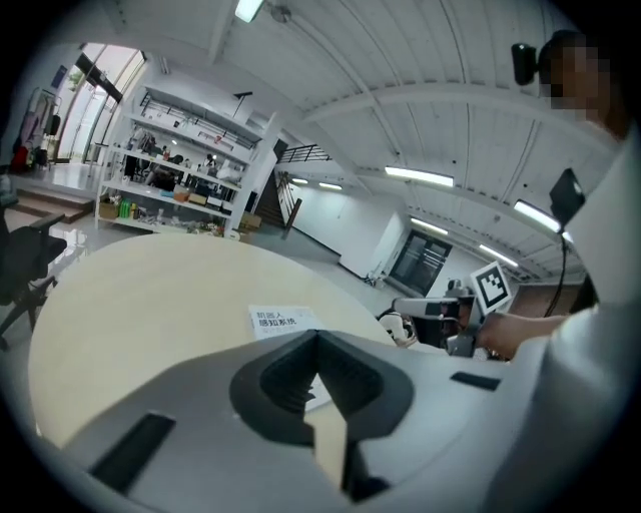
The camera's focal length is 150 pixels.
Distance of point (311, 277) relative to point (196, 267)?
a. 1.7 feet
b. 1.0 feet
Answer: a
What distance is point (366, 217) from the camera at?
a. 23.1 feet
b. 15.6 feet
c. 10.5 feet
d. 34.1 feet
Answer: b
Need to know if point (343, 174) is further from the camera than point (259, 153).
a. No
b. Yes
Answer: b
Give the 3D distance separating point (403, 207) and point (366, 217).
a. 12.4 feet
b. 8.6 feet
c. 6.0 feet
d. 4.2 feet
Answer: d
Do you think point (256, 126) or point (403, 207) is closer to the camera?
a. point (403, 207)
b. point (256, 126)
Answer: a
